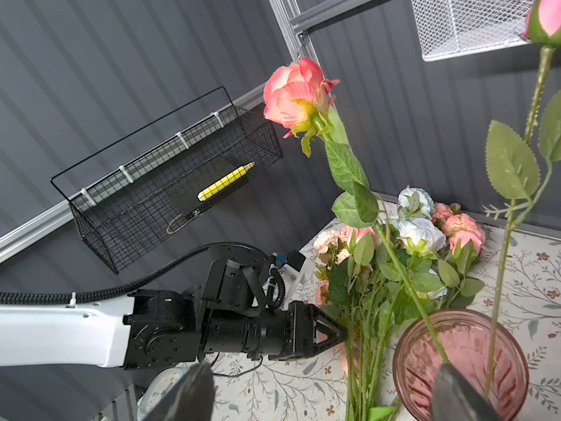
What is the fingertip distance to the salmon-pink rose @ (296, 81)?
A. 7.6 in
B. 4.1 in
A.
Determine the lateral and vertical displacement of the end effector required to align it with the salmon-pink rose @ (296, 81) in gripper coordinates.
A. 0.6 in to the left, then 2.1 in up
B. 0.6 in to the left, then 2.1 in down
A.
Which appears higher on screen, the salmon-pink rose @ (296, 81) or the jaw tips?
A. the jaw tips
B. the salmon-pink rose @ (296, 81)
B.
